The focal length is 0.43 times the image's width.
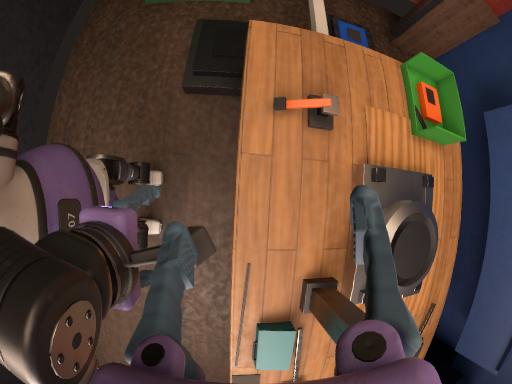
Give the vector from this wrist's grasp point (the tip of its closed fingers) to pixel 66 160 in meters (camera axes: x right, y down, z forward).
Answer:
(-0.495, -0.101, 0.283)

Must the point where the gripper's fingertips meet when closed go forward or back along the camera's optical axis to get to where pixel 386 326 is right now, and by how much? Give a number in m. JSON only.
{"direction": "back", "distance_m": 0.090}

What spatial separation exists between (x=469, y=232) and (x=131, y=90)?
10.691ft

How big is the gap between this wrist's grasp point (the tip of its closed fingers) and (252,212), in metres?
0.627

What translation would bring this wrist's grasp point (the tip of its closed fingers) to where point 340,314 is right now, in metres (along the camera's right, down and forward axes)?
(0.235, 0.332, 0.401)

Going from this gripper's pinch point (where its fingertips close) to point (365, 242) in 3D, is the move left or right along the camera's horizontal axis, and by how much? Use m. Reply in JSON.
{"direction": "right", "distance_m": 0.040}

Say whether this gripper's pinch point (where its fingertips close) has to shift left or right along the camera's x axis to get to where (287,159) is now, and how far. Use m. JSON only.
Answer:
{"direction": "right", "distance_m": 0.105}

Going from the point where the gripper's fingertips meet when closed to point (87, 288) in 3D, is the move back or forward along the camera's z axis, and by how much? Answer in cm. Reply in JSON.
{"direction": "back", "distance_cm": 6.1}

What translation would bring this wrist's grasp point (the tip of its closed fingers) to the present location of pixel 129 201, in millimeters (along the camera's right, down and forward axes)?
(-128, -11, 53)

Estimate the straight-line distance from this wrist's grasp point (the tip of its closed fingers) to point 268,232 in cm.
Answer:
64.5

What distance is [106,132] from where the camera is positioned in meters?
1.362

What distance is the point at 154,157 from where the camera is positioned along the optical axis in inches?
55.91

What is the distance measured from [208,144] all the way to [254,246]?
939 mm

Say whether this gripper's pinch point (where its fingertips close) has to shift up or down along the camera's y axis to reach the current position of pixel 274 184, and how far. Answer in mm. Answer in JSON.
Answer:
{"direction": "up", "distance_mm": 46}

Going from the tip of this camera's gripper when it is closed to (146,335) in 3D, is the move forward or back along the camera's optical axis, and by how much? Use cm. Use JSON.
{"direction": "back", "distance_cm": 7.2}

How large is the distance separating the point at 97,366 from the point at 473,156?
2.629 metres

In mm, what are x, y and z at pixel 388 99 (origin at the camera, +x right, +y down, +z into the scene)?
(625, -436, 849)

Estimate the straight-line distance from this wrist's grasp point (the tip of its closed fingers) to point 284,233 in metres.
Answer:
0.660

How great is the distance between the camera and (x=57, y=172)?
0.371 meters

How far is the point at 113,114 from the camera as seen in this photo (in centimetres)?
136.9
